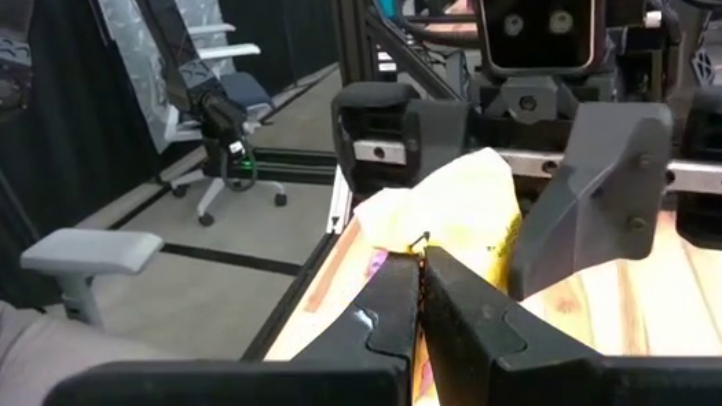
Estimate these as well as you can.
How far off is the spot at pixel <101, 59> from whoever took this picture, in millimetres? 2256 millimetres.
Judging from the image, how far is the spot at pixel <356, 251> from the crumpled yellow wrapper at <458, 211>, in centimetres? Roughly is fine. 41 centimetres.
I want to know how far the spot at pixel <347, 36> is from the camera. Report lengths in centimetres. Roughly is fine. 52 centimetres.
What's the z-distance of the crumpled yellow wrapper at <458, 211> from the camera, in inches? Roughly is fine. 5 inches.
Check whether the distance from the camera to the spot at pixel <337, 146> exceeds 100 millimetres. Yes.
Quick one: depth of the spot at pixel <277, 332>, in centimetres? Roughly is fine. 42 centimetres.
